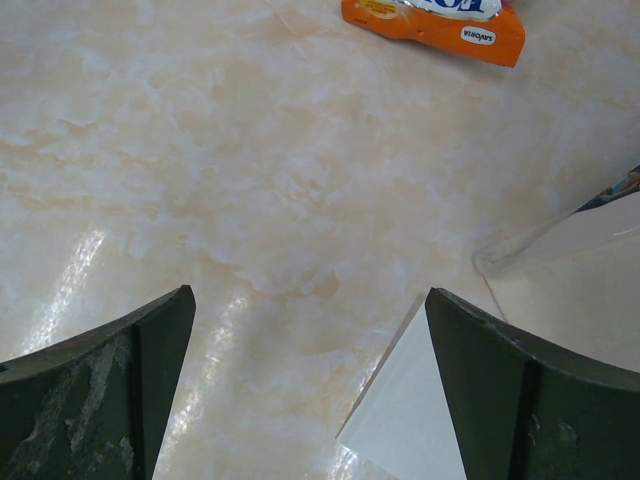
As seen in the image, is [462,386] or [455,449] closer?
[462,386]

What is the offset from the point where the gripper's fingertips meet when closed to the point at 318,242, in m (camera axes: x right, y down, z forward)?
(0.003, -0.021, 0.133)

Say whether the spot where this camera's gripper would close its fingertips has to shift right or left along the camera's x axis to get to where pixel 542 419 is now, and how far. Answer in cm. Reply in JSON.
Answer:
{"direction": "right", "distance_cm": 4.7}

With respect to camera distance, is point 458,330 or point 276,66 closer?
point 458,330

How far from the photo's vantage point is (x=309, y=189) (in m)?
0.289

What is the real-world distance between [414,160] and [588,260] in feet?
0.453

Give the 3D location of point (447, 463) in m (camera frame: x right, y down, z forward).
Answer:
(0.086, 0.149, 0.263)

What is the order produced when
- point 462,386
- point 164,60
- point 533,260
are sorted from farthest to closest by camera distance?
point 164,60 > point 533,260 > point 462,386

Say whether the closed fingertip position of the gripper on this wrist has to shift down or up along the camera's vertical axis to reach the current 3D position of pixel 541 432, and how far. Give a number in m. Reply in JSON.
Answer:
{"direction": "down", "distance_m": 0.017}

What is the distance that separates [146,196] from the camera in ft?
0.914

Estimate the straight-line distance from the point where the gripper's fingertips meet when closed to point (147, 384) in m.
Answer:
0.063

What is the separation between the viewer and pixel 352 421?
0.862 feet

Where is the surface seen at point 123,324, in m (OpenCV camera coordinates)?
(-0.052, 0.021, 0.103)

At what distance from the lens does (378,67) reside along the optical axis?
311 millimetres

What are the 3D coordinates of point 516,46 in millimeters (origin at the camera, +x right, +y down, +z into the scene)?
(136, -136, 268)

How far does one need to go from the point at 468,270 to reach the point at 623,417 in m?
0.241

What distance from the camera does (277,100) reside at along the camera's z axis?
0.299m

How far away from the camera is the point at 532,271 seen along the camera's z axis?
255mm

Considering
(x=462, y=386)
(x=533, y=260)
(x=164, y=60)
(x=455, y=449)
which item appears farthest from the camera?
(x=164, y=60)

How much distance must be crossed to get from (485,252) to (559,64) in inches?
7.08

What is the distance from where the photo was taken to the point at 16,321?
257 mm

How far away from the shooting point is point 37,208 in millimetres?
271

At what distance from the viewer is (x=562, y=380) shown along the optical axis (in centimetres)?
7.0

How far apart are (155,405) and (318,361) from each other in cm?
16.6

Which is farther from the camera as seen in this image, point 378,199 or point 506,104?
point 506,104

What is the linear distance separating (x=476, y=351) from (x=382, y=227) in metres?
0.188

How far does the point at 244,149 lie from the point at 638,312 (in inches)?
10.19
